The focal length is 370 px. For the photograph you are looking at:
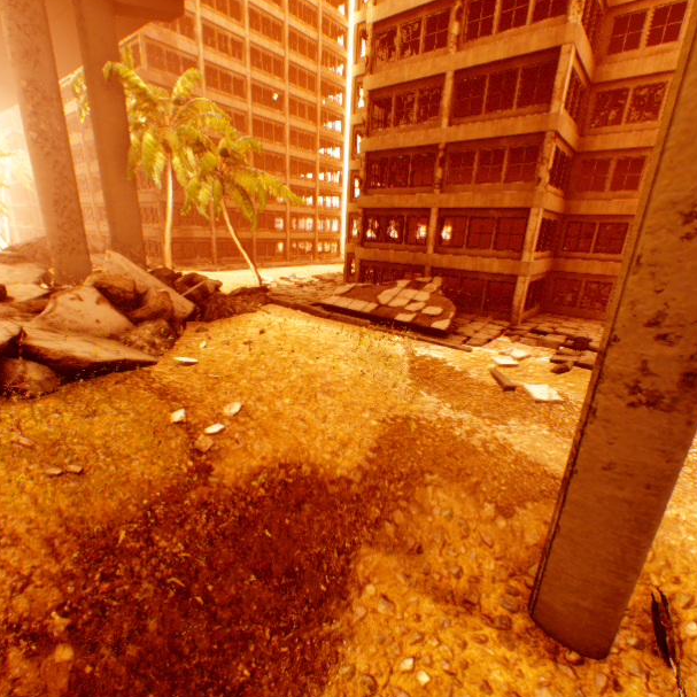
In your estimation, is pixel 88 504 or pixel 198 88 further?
pixel 198 88

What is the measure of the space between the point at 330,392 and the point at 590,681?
715 centimetres

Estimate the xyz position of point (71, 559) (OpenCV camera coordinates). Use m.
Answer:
(-3.90, 2.99, 5.06)

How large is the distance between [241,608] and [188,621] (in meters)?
0.82

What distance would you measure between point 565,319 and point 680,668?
17486 mm

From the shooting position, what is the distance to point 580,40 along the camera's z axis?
15.5 m

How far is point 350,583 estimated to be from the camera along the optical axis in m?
6.64

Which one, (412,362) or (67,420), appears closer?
(67,420)

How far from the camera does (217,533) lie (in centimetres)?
634

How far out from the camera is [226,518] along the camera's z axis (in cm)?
656

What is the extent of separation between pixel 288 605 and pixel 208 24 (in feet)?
142

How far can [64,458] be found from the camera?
5915mm

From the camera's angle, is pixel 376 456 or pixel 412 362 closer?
pixel 376 456

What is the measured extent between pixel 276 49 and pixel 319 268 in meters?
22.4

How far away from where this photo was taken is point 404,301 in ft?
60.9

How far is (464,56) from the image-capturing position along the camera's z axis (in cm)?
1724

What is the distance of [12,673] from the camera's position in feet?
13.4

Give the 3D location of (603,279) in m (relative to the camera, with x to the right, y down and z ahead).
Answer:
(13.65, -3.66, 20.00)

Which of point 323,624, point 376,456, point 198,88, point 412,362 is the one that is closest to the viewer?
point 323,624

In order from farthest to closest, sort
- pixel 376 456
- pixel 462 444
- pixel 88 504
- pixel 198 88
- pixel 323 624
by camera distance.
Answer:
pixel 198 88
pixel 462 444
pixel 376 456
pixel 323 624
pixel 88 504

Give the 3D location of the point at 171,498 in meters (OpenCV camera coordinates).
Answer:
(-3.08, 2.63, 6.29)

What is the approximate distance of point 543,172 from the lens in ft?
53.4

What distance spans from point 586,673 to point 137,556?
23.5 ft
